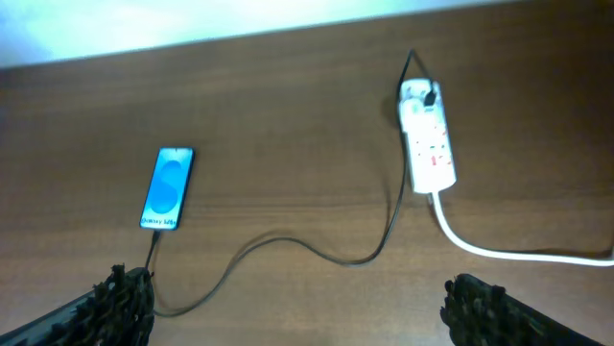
Okay, and how long is the phone seen at (163,207)?

Roughly 0.156 m.

